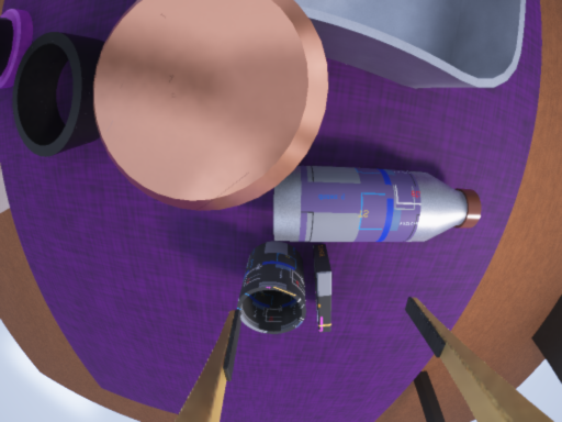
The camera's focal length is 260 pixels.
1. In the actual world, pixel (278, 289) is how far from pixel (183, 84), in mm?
About 138 mm
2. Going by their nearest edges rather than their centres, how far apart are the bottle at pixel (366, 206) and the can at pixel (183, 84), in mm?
About 18 mm
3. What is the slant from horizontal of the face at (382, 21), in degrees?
About 0 deg
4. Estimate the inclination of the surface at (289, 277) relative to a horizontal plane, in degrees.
About 90 deg
